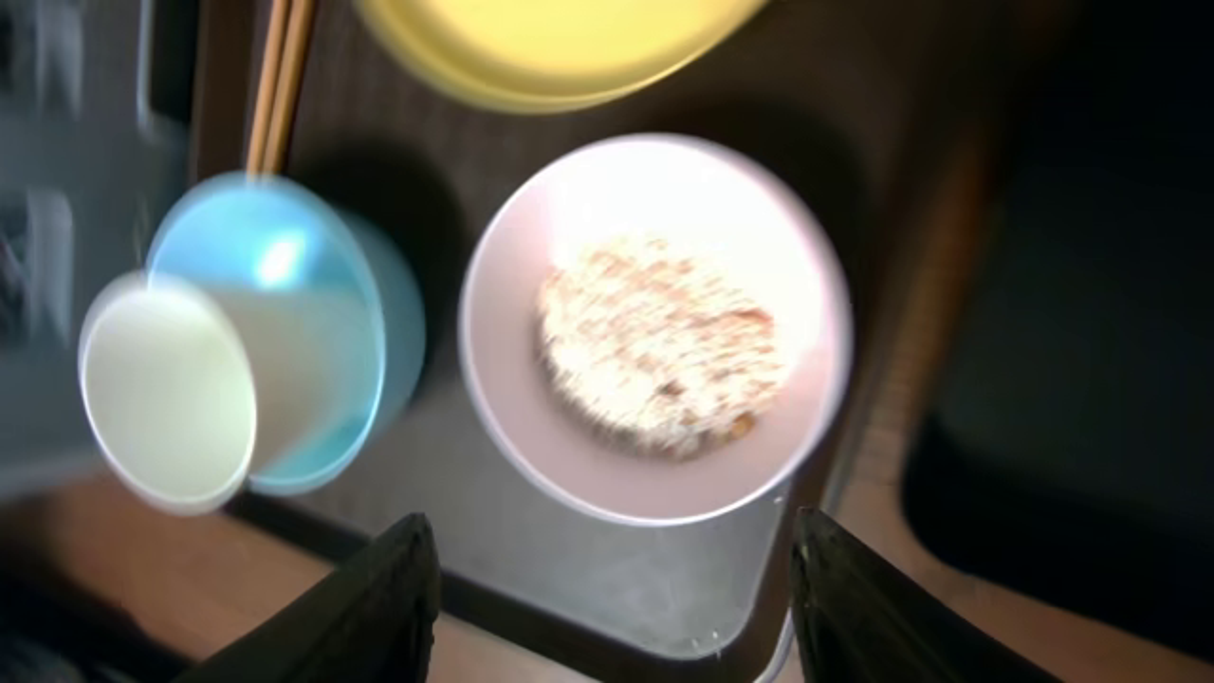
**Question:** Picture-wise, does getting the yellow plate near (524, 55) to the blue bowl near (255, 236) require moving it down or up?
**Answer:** Down.

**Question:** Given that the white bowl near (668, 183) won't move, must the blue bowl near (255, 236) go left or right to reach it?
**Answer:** Right.

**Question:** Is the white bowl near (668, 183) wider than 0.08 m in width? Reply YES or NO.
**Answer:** YES.

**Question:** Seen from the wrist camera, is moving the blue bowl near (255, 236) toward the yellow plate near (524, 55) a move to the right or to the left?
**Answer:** Right.

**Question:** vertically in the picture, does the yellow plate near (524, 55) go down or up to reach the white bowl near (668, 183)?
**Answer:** Down.

